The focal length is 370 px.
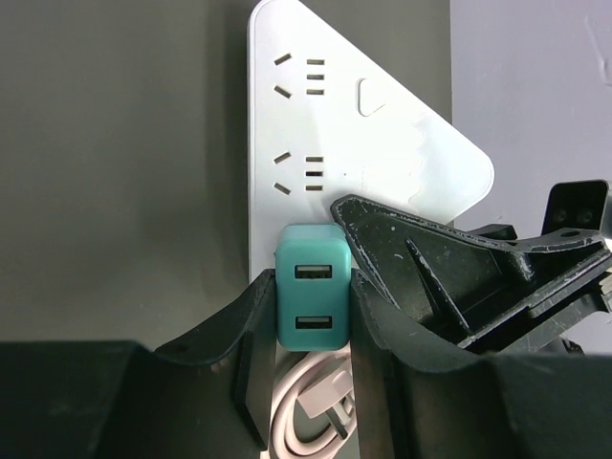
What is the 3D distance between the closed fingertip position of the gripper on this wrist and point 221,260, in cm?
6.1

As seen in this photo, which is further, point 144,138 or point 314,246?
point 144,138

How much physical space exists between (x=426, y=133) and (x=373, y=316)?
0.10 metres

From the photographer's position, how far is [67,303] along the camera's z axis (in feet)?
0.46

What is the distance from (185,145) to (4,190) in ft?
0.22

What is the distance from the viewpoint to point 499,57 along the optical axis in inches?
14.13

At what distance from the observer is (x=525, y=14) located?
33.5cm

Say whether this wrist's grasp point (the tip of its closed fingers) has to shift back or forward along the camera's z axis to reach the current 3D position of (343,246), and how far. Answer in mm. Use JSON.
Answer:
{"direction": "back", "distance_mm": 26}

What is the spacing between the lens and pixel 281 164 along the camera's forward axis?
159 millimetres

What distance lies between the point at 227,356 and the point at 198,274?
4.75 inches

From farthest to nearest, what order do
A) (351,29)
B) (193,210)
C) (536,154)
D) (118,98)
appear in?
(536,154) > (351,29) > (193,210) > (118,98)

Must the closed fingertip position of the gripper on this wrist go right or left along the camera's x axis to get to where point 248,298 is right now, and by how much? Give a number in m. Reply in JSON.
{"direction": "left", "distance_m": 0.019}

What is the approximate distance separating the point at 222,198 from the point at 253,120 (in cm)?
4.6

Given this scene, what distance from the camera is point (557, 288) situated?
6.32 inches

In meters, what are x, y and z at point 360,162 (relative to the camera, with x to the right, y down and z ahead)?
(0.022, -0.030, 0.163)

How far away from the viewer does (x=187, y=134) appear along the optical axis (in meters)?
0.17

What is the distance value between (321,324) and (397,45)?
0.24 m

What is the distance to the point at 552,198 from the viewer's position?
229 mm

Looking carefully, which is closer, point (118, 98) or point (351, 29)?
point (118, 98)

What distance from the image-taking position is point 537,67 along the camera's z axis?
1.127 ft

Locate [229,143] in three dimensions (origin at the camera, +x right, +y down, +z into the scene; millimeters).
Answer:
(-40, -42, 182)

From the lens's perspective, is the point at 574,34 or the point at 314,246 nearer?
the point at 314,246

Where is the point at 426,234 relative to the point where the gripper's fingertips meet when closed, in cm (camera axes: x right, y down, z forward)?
(5.0, -1.7, 1.5)

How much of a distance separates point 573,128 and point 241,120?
322 mm

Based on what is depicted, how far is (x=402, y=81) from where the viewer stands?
291mm

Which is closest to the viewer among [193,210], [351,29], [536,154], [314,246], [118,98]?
[314,246]

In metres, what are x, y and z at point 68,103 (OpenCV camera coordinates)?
(-0.086, -0.045, 0.131)
